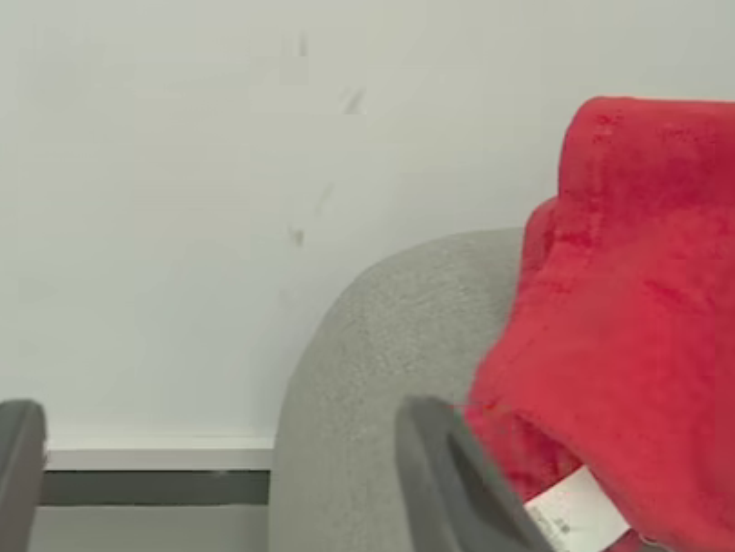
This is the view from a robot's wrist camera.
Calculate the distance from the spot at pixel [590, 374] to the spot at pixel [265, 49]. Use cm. 34.5 cm
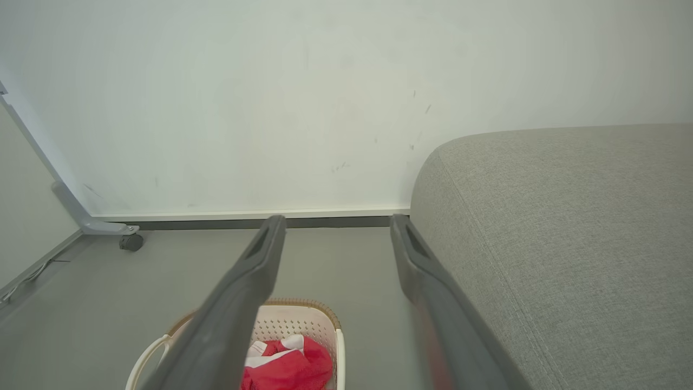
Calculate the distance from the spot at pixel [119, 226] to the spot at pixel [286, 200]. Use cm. 56.1 cm
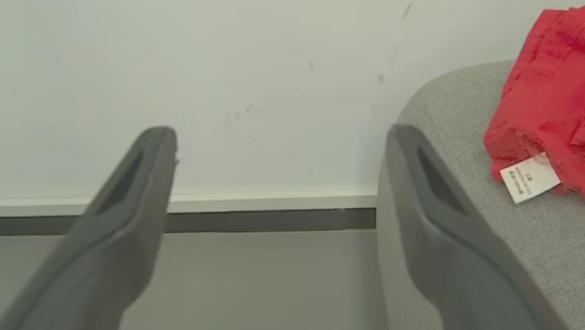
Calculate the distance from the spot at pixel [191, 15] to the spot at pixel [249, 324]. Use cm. 40.9 cm
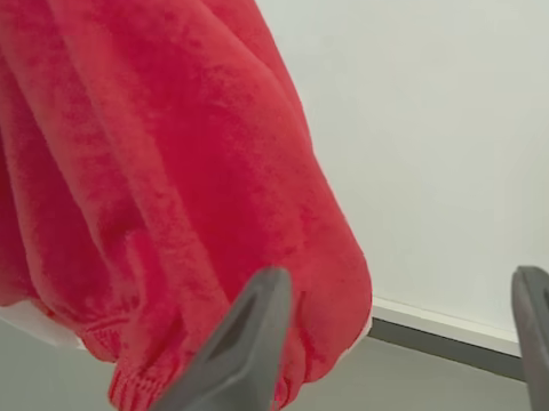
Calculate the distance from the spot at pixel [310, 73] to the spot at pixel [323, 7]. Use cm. 7.0 cm
